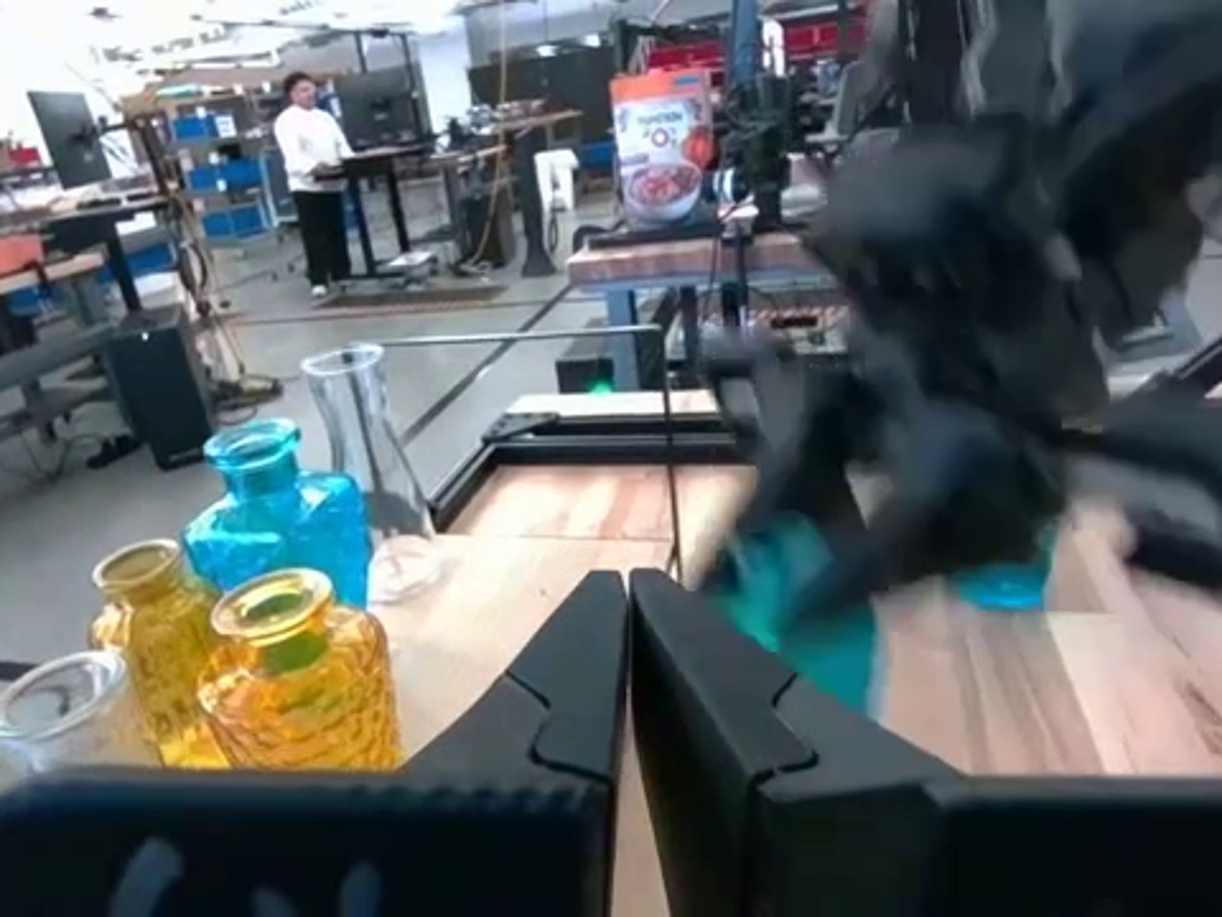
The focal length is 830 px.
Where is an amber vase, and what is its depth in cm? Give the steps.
Location: (294, 678)
Endpoints: (207, 669), (388, 669)
Size in the image = 388 − 207 = 181 px
Physical size ≈ 6.9 cm
Depth = focal length × physical size ÷ size in the image = 830 × 6.9 ÷ 181 = 31.6 cm
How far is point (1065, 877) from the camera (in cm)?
3.6
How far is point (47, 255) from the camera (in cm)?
347.9
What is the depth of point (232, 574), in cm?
38.2
